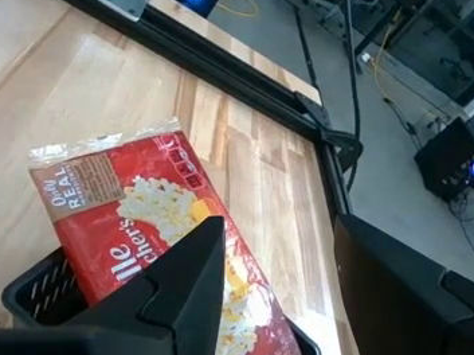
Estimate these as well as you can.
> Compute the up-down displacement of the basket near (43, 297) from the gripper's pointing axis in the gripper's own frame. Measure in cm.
Down 8.0 cm
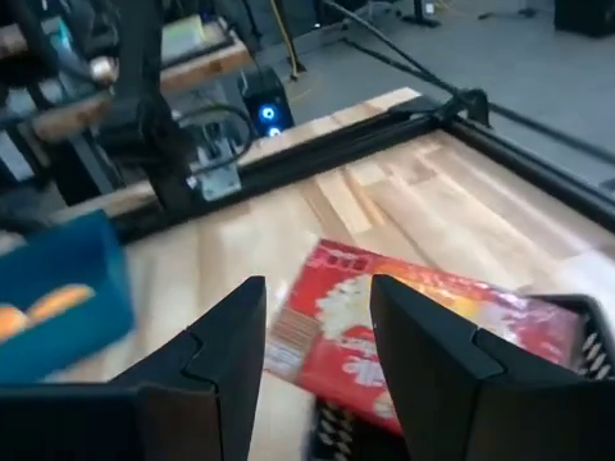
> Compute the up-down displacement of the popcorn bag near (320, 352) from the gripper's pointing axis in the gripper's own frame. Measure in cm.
Down 9.4 cm
